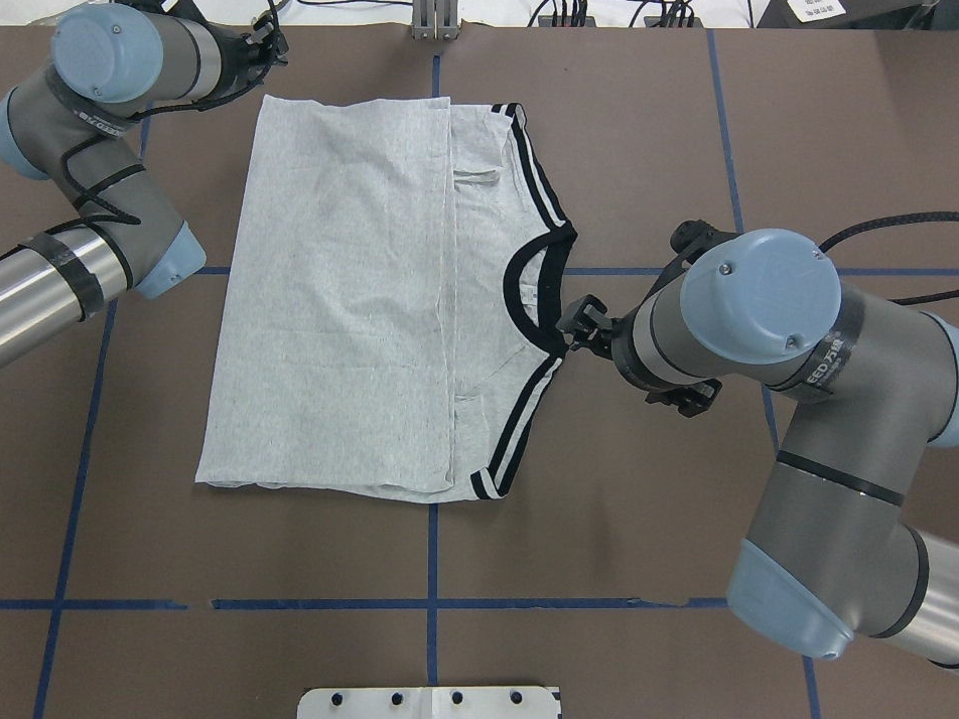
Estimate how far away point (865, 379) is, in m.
0.416
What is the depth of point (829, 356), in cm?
41.4
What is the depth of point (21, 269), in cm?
58.5
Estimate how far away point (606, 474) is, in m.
0.813
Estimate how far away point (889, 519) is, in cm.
41.8
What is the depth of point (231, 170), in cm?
94.6
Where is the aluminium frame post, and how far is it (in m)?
(433, 16), 0.992 m
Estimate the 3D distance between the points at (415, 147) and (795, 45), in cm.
58.5
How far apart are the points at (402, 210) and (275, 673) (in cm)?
56.7
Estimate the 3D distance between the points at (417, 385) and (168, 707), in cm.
42.3
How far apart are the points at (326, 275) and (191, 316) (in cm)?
17.3
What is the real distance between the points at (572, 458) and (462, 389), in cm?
15.1
